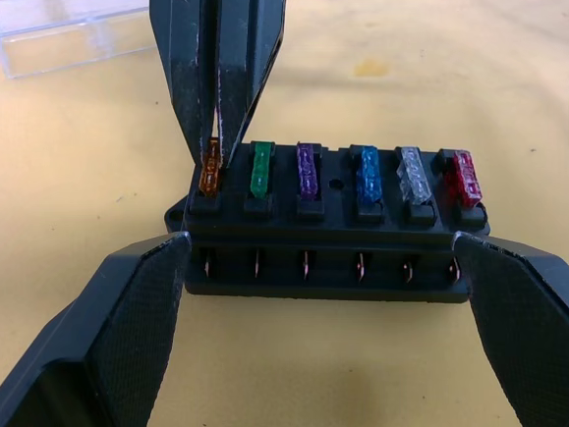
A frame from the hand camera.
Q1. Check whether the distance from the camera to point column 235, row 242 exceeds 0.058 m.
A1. Yes.

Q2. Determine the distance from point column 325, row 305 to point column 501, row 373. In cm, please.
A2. 5.9 cm.

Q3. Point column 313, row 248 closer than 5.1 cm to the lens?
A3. No.

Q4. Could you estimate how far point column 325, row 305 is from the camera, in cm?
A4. 12.9 cm.

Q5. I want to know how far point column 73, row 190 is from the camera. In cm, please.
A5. 15.3 cm.

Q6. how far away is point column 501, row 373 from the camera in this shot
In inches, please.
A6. 3.1 in.

